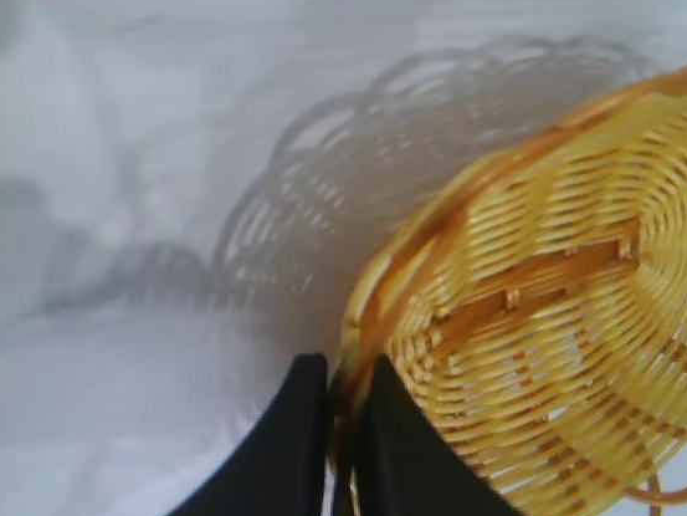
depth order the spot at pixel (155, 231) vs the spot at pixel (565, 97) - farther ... spot at pixel (565, 97)
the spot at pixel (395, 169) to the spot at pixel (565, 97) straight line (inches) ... 2.6
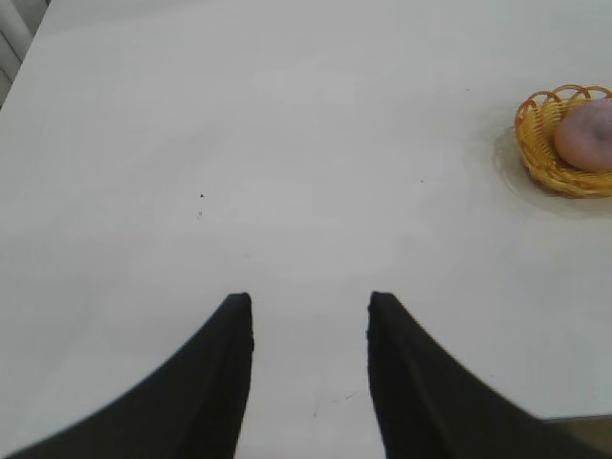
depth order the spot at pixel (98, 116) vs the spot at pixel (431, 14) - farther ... spot at pixel (431, 14)
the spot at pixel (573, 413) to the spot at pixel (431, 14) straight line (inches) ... 17.6
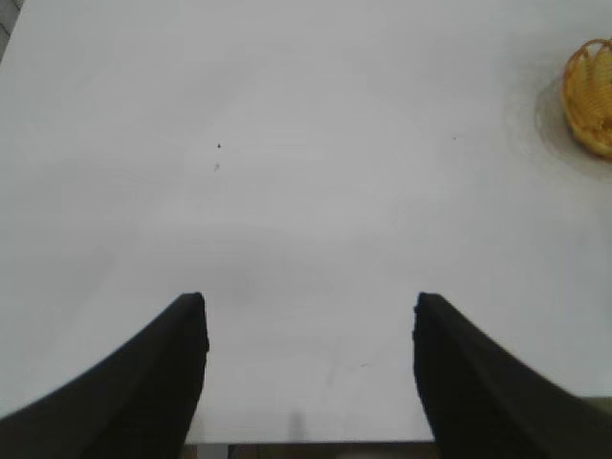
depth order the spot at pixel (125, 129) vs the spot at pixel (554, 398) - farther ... spot at pixel (125, 129)
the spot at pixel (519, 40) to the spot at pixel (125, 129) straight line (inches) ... 14.0
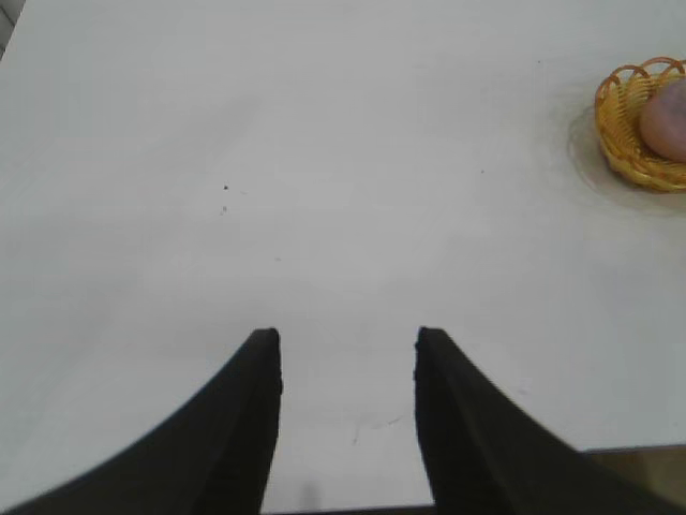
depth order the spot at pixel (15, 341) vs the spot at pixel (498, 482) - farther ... spot at pixel (15, 341)
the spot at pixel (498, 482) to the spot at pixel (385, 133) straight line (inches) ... 15.0
